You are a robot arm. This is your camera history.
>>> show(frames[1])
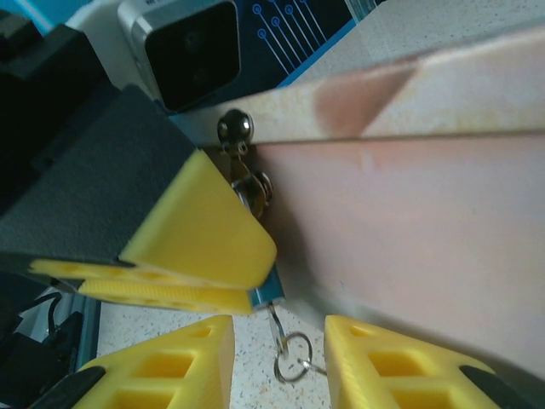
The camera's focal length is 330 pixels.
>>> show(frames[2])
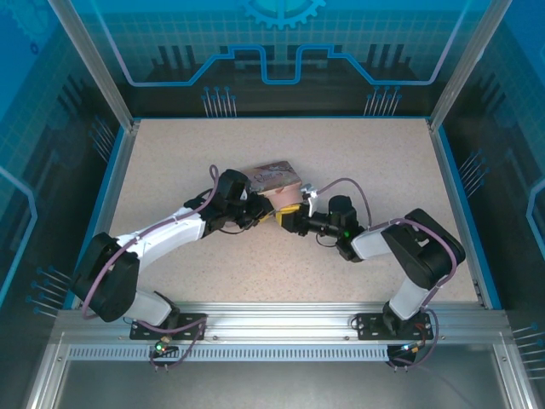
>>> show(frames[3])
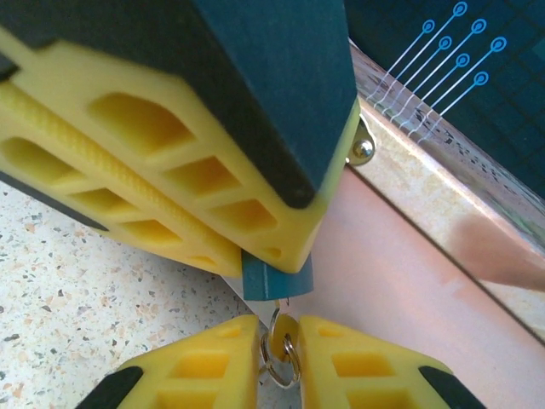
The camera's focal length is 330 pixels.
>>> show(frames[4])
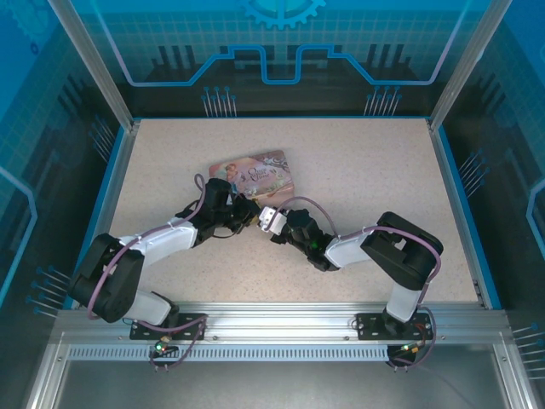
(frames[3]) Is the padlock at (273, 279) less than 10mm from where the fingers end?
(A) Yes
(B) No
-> (B)
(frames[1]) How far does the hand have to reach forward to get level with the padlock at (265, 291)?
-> 10mm
